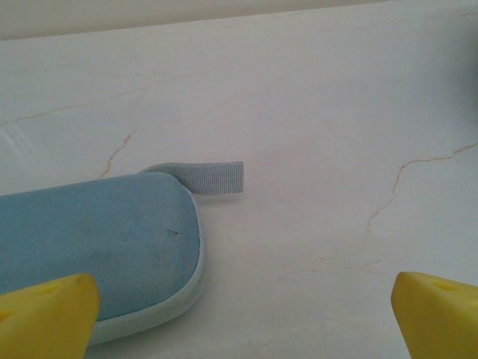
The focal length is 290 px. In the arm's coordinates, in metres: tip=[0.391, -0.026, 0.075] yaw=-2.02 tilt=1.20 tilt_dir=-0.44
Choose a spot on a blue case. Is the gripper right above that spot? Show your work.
Blue case: at (98, 247)
Where the gripper would land: (248, 340)
Gap right in the image ≈ -0.066 m
Gap up in the image ≈ 0.028 m
Image right, in the arm's axes = (cos(yaw), sin(yaw)) = (cos(-2.02), sin(-2.02)) = (-0.434, -0.901)
Image up, in the arm's axes = (-sin(yaw), cos(yaw)) = (0.901, -0.434)
Move = gap right × image right + gap up × image up = -0.066 × (-0.434, -0.901) + 0.028 × (0.901, -0.434) = (0.054, 0.047) m
New position = tip + move = (0.391, -0.026) + (0.054, 0.047) = (0.445, 0.021) m
Length of the move = √(0.054² + 0.047²) = 0.072 m
Lined up (within 0.02 m)? 0.072 ≥ 0.02, so no
